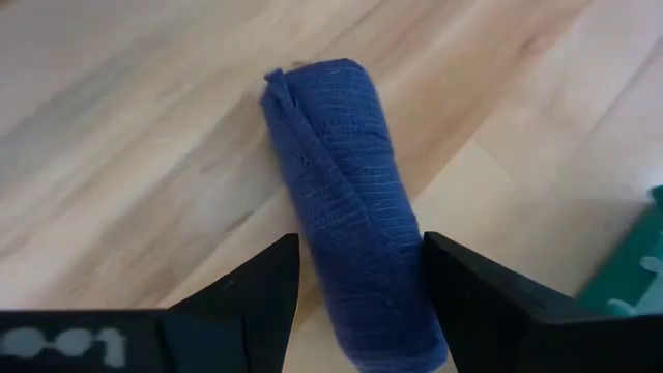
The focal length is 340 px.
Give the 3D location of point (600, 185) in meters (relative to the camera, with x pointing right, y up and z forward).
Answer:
(0.129, 0.002, 0.160)

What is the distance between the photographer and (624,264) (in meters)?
0.142

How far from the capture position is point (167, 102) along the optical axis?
136mm

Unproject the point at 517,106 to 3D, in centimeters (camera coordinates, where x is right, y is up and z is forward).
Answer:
(8.9, 4.1, 16.1)

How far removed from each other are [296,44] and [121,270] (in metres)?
0.117

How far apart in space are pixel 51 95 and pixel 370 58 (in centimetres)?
13.2

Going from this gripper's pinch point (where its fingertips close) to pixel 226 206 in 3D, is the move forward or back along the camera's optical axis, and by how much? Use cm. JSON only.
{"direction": "forward", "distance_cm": 2.3}

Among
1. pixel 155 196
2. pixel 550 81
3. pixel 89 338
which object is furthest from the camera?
pixel 550 81

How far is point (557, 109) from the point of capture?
16.4 centimetres

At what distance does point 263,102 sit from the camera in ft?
0.381

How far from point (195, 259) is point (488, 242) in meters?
0.122

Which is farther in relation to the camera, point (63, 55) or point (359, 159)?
point (63, 55)

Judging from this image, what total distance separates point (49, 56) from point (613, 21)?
27.2cm

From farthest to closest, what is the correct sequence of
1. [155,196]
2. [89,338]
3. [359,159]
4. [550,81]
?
[550,81]
[155,196]
[359,159]
[89,338]

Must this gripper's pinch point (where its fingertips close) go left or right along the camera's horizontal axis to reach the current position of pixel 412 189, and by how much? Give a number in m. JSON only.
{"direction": "right", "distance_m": 0.024}

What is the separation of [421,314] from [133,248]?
106 millimetres

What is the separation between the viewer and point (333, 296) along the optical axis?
10.5cm

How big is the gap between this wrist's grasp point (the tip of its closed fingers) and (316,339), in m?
0.047

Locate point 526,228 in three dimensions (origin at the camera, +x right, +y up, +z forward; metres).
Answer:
(0.087, -0.017, 0.151)

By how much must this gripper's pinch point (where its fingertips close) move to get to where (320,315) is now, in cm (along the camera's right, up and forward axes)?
(-1.5, -3.0, 2.2)

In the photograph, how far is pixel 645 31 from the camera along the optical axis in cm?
18.2

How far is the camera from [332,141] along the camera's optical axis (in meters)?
0.107

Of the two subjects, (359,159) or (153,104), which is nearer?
(359,159)

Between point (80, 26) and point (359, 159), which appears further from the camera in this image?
point (80, 26)

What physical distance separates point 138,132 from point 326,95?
7.9 cm

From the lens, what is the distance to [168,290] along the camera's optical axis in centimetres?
12.4

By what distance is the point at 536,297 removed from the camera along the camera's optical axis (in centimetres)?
6.4
